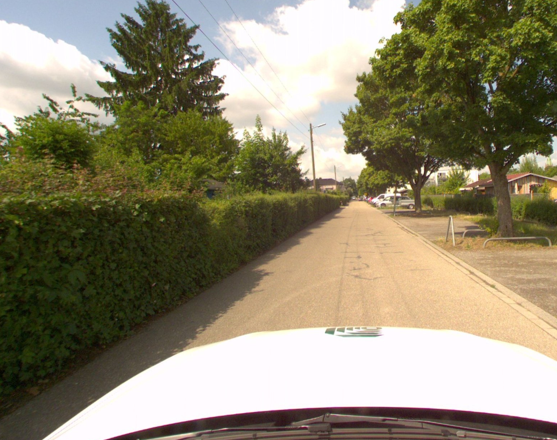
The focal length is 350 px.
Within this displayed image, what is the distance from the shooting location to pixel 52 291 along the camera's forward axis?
134 inches

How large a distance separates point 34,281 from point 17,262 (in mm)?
269

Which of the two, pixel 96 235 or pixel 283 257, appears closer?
pixel 96 235

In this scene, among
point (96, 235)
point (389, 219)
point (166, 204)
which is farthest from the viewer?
point (389, 219)

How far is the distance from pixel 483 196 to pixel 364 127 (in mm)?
11369

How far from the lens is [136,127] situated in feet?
82.5

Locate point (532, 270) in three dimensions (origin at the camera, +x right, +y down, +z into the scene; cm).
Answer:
(500, 102, 613)

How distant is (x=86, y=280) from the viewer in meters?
3.90

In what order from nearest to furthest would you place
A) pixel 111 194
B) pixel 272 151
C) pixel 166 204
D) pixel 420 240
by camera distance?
pixel 111 194 < pixel 166 204 < pixel 420 240 < pixel 272 151

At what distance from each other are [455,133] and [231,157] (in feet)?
62.4

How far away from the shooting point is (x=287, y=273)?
7118 mm

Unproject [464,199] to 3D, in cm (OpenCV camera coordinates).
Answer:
(1576, -165, 2707)

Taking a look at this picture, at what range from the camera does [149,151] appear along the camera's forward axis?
2643 centimetres

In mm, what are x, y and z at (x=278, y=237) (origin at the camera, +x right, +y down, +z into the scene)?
(99, 605, 12905)

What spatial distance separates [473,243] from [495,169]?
2.25m

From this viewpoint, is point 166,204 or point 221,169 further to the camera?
point 221,169

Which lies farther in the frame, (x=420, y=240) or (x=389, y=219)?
(x=389, y=219)

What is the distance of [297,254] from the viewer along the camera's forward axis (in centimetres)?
932

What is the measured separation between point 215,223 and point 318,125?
2319 centimetres

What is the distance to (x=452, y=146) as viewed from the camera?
8873 millimetres

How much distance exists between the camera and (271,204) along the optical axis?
39.4ft

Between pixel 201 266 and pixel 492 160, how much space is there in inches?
307

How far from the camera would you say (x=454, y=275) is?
6.10 meters
